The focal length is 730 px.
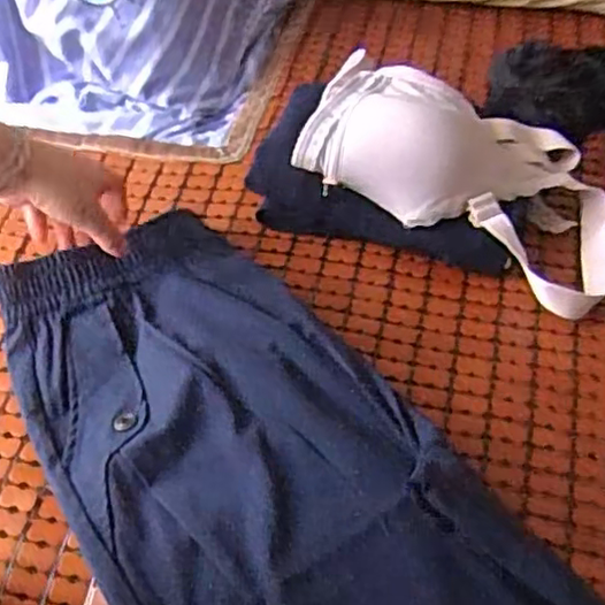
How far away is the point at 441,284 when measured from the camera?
61.9 cm

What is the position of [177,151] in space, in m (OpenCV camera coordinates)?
(-0.125, -0.146, 0.735)

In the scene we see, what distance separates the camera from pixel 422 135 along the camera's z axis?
60.2 cm

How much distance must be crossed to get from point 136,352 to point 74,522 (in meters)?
0.142

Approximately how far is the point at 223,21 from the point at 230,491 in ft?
1.757

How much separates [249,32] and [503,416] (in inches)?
20.65

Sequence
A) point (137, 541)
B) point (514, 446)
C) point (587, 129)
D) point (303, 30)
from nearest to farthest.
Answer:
point (137, 541), point (514, 446), point (587, 129), point (303, 30)

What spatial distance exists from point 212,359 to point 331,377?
0.296ft

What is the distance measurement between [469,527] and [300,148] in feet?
1.095

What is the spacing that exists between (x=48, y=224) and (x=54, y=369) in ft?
0.558

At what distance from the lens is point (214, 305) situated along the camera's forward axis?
0.575 m

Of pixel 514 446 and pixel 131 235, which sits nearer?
pixel 514 446

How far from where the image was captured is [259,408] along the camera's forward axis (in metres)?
0.522

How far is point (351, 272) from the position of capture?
2.056ft

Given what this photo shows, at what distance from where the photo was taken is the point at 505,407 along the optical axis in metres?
0.540

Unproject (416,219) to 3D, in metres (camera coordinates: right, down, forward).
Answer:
(0.093, -0.065, 0.611)

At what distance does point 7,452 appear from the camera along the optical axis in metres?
0.524

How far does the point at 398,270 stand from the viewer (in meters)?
0.628

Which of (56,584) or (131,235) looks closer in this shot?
(56,584)

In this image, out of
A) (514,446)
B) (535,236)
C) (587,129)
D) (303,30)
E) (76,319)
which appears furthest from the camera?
(303,30)

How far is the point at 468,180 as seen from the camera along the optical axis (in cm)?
61.6

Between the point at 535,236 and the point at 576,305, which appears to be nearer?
the point at 576,305

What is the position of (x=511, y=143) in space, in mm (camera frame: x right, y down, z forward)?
(187, -140, 682)
